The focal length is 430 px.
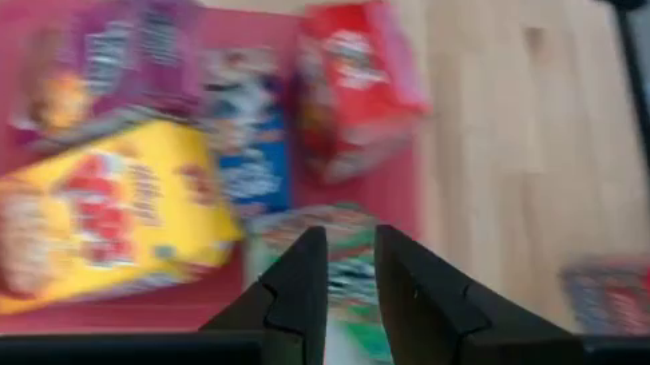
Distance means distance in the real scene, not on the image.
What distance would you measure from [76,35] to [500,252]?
31.5cm

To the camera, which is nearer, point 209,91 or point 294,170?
point 209,91

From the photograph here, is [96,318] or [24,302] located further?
[96,318]

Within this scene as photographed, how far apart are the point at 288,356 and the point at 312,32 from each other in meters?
0.188

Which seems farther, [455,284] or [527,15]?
[527,15]

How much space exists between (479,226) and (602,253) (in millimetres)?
103

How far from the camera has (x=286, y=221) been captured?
0.791 feet

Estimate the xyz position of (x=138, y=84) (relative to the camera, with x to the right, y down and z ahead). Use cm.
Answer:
(-8.9, -4.6, 20.1)

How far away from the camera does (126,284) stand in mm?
214

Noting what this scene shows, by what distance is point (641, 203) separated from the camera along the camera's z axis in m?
0.360

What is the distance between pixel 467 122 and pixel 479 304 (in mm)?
301

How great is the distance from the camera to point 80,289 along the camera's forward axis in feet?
0.700

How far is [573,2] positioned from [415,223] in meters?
0.263

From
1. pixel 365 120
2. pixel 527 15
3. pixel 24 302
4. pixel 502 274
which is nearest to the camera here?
pixel 365 120

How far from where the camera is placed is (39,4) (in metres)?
0.302

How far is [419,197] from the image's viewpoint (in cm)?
32.5

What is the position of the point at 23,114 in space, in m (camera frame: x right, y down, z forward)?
(-0.178, -0.040, 0.245)

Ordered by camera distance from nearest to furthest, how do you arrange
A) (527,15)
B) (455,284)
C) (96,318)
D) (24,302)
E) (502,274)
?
(455,284)
(24,302)
(96,318)
(502,274)
(527,15)

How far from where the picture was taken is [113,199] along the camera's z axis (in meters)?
0.214

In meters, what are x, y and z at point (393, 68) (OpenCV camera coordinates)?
(0.032, -0.054, 0.205)

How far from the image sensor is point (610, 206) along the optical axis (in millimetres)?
354

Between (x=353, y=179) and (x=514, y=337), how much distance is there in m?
0.260

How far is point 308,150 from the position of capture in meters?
0.280
